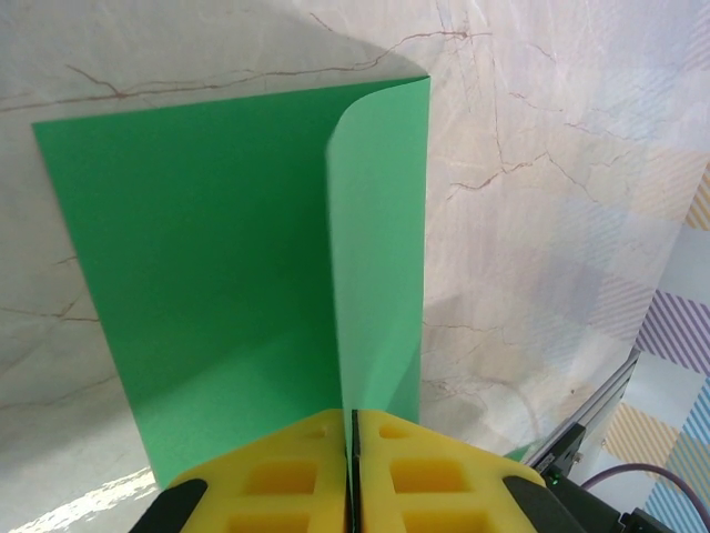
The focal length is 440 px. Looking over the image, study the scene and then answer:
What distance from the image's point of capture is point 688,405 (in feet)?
1.866

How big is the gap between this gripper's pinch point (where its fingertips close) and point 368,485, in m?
0.031

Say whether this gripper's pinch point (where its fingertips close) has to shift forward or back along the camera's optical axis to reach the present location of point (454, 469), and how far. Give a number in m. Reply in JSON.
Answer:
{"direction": "back", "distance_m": 0.023}

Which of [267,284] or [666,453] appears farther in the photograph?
[666,453]

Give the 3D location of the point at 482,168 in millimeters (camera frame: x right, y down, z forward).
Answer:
(47, -35, 154)

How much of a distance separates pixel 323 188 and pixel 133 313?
0.166 feet

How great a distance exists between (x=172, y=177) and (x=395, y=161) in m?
0.062

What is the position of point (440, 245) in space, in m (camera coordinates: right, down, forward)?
(0.032, -0.008, 0.153)

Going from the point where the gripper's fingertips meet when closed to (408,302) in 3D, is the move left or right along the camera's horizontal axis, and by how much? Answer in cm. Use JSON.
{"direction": "right", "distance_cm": 2.0}

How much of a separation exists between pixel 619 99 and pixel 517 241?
0.102 m

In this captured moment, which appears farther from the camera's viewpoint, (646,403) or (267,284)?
(646,403)

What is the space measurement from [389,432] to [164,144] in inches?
2.61

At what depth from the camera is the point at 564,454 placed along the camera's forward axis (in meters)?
0.416

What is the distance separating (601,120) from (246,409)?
0.215 metres

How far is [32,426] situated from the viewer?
80mm

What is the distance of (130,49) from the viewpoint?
70 millimetres

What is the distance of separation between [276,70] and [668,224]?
1.542 ft

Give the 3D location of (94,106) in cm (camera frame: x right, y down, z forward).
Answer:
(-4.1, -2.6, 6.9)

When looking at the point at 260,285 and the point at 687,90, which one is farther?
the point at 687,90

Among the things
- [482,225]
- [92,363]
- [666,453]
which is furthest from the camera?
[666,453]

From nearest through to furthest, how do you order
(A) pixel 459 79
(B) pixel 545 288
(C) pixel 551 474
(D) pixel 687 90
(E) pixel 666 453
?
1. (A) pixel 459 79
2. (B) pixel 545 288
3. (D) pixel 687 90
4. (C) pixel 551 474
5. (E) pixel 666 453

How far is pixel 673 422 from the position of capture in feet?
1.916

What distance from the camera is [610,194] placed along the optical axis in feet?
0.871

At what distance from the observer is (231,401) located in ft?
0.361

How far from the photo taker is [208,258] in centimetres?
9.2

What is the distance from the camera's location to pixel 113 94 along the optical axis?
70 mm

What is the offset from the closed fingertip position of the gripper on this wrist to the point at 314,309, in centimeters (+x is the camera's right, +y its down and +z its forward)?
(-1.0, -2.4, 2.6)
